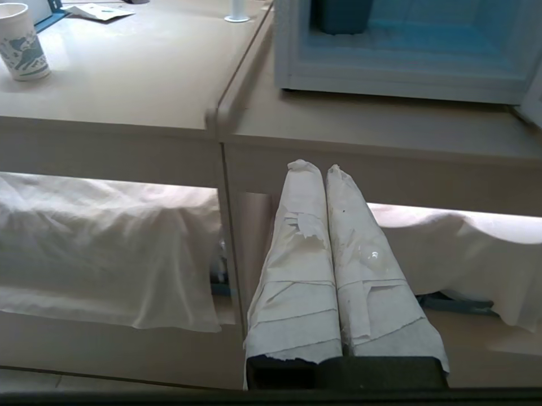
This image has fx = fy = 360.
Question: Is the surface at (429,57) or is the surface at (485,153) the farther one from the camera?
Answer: The surface at (429,57).

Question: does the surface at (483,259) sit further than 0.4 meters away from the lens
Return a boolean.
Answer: True

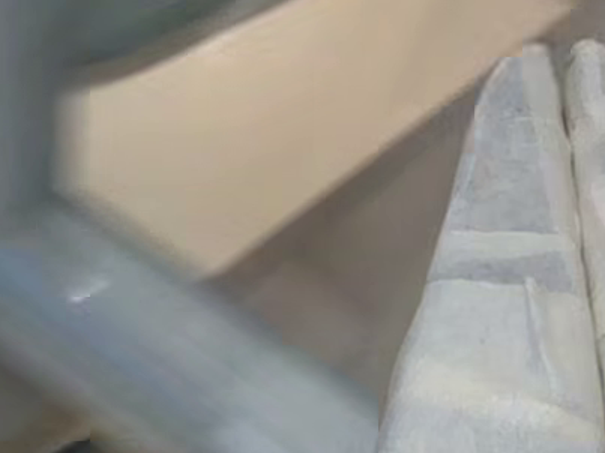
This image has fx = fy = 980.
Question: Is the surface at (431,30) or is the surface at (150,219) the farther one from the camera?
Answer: The surface at (431,30).

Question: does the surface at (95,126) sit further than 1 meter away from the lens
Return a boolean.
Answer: False

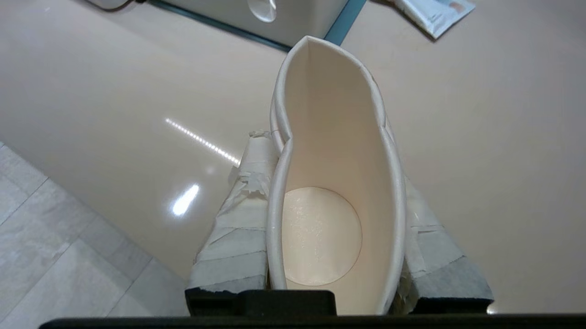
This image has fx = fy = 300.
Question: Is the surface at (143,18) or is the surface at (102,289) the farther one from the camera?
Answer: The surface at (102,289).

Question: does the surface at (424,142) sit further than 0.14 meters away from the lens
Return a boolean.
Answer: True

